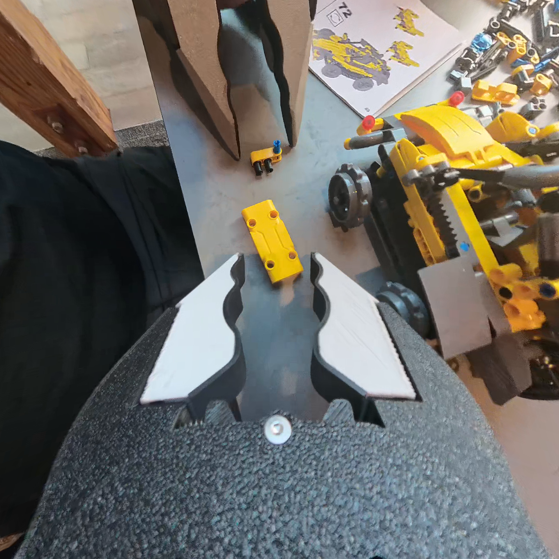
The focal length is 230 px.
Of the point at (478, 3) and the point at (25, 300), the one nearer the lens is the point at (25, 300).
Of the point at (116, 32) and the point at (77, 266), the one nearer the lens is the point at (77, 266).
Of the point at (544, 311) and the point at (74, 286), the one nearer the lens is the point at (544, 311).
The camera's distance to the point at (536, 525) comes out to 5.5 inches.
